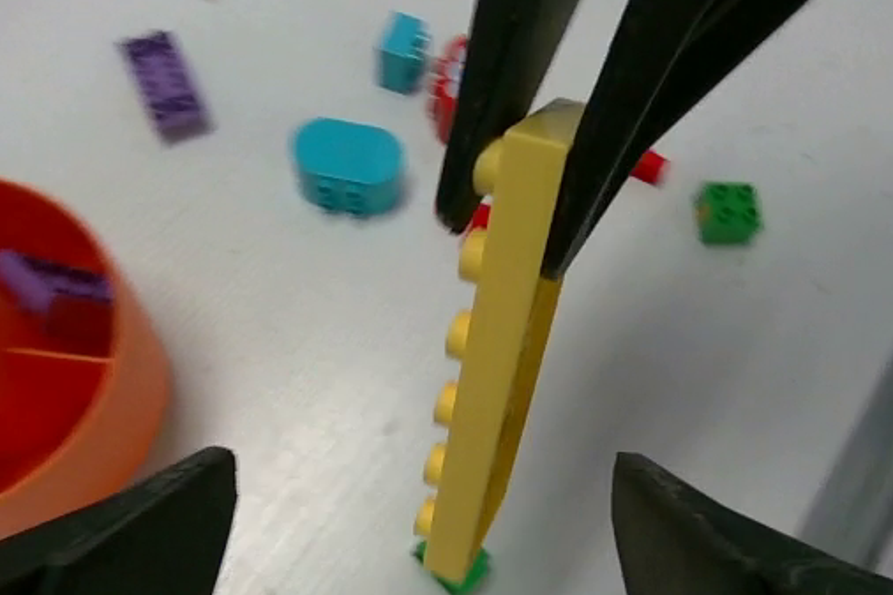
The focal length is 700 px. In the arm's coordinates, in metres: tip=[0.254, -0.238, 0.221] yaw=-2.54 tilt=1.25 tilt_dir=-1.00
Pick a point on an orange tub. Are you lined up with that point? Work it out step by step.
Orange tub: at (25, 422)
Going straight down, the gripper lands at: (420, 464)
Error right in the image ≈ -0.163 m
Error up in the image ≈ 0.054 m
Image right, in the arm's axes = (cos(yaw), sin(yaw)) = (cos(-2.54), sin(-2.54)) = (-0.824, -0.566)
Image up, in the arm's axes = (-sin(yaw), cos(yaw)) = (0.566, -0.824)
Move = error right * image right + error up * image up = -0.163 * (-0.824, -0.566) + 0.054 * (0.566, -0.824) = (0.165, 0.048) m
Goal = tip + move = (0.254, -0.238) + (0.165, 0.048) = (0.419, -0.190) m
Distance to move = sqrt(0.165^2 + 0.048^2) = 0.172 m
Lined up (within 0.02 m)? 0.172 >= 0.02, so no
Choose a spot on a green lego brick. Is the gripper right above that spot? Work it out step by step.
Green lego brick: at (727, 207)
Going straight down, the gripper lands at: (420, 464)
Error right in the image ≈ 0.193 m
Error up in the image ≈ 0.210 m
Image right, in the arm's axes = (cos(yaw), sin(yaw)) = (cos(-2.54), sin(-2.54)) = (-0.824, -0.566)
Image up, in the arm's axes = (-sin(yaw), cos(yaw)) = (0.566, -0.824)
Move = error right * image right + error up * image up = 0.193 * (-0.824, -0.566) + 0.210 * (0.566, -0.824) = (-0.040, -0.282) m
Goal = tip + move = (0.254, -0.238) + (-0.040, -0.282) = (0.214, -0.520) m
Distance to move = sqrt((-0.040)^2 + (-0.282)^2) = 0.285 m
Lined up (within 0.02 m)? 0.285 >= 0.02, so no
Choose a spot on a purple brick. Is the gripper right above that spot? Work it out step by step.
Purple brick: at (154, 60)
Going straight down, the gripper lands at: (420, 464)
Error right in the image ≈ -0.150 m
Error up in the image ≈ 0.285 m
Image right, in the arm's axes = (cos(yaw), sin(yaw)) = (cos(-2.54), sin(-2.54)) = (-0.824, -0.566)
Image up, in the arm's axes = (-sin(yaw), cos(yaw)) = (0.566, -0.824)
Move = error right * image right + error up * image up = -0.150 * (-0.824, -0.566) + 0.285 * (0.566, -0.824) = (0.285, -0.150) m
Goal = tip + move = (0.254, -0.238) + (0.285, -0.150) = (0.539, -0.388) m
Distance to move = sqrt(0.285^2 + (-0.150)^2) = 0.322 m
Lined up (within 0.02 m)? 0.322 >= 0.02, so no
